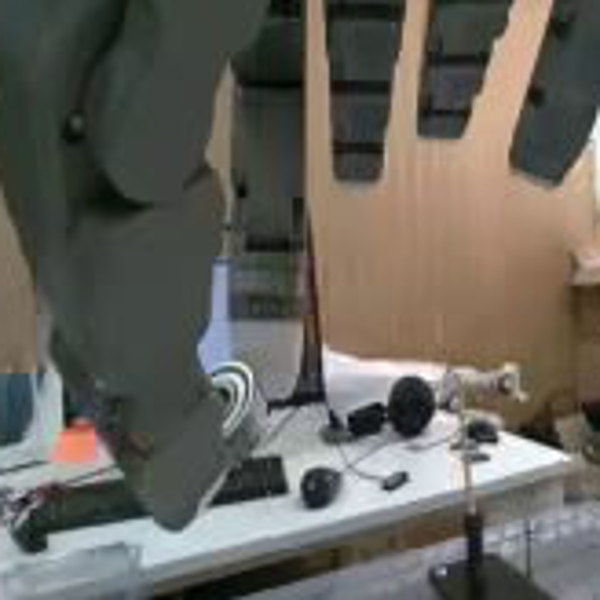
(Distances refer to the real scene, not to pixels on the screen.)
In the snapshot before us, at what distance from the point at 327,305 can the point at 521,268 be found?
1.347 m

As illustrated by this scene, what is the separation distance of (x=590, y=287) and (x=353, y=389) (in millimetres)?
2610

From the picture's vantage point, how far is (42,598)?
377 mm

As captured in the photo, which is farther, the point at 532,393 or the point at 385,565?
the point at 532,393

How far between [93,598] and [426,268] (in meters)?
2.717

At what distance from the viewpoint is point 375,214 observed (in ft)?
9.345

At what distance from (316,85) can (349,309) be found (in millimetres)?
953

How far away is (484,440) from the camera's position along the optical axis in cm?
102.5

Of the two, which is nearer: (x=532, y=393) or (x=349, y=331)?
(x=349, y=331)

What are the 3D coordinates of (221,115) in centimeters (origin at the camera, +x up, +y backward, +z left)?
(77.4, -283.6, 43.3)

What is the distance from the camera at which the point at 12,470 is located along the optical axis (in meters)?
1.213

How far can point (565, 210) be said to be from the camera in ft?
10.695

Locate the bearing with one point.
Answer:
(235, 396)

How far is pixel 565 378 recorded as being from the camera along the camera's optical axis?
10.506ft

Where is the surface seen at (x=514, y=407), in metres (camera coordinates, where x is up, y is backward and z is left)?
(-0.510, -3.045, -1.342)

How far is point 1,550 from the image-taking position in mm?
784

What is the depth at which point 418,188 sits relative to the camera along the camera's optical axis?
2.940 m

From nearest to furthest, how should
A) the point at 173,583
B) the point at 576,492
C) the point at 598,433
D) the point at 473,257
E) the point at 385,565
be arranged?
the point at 385,565, the point at 173,583, the point at 576,492, the point at 598,433, the point at 473,257
